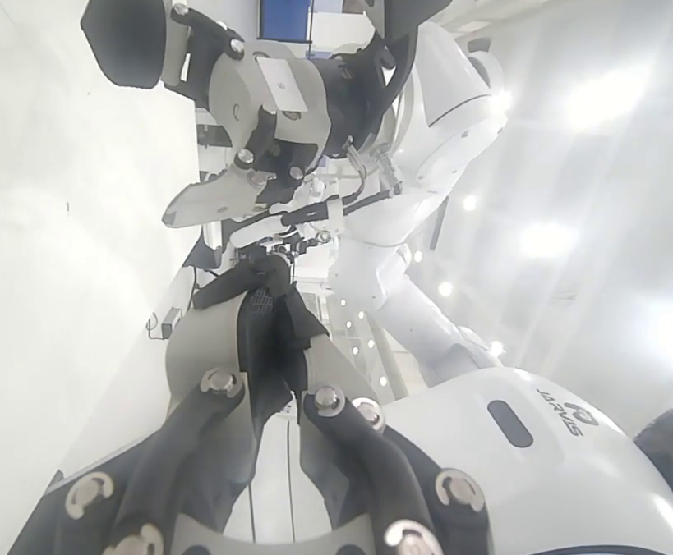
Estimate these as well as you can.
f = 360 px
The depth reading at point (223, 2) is 387.0 centimeters.
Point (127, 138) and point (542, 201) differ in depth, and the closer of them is point (127, 138).
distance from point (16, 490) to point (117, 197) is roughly 31.1 centimeters
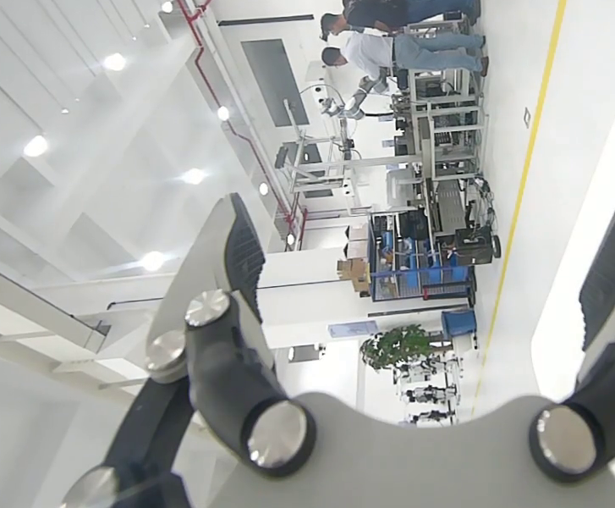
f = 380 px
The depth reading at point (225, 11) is 558.4 centimeters.
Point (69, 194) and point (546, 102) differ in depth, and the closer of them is point (546, 102).
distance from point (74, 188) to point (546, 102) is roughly 427.7 centimeters
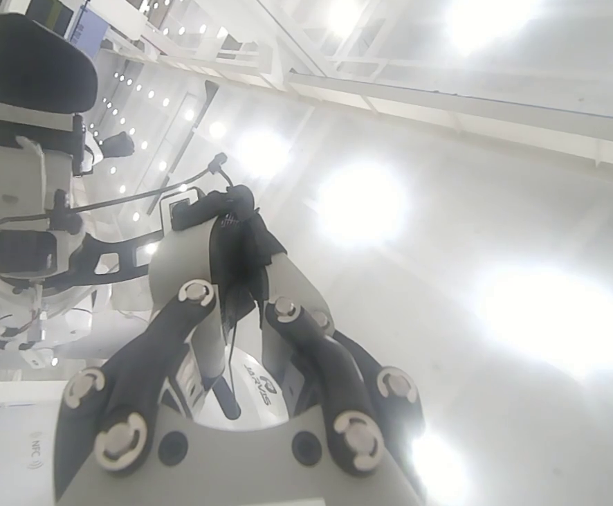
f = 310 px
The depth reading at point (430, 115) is 430.5 centimeters.
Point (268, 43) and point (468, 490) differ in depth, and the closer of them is point (468, 490).
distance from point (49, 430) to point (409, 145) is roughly 491.3 centimeters
